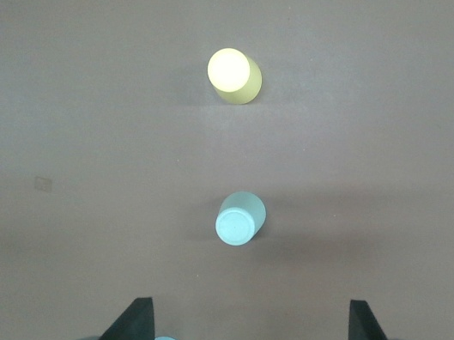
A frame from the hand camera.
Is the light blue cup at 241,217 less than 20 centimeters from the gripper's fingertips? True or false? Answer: False.
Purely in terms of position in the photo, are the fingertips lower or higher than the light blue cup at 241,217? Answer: Lower.
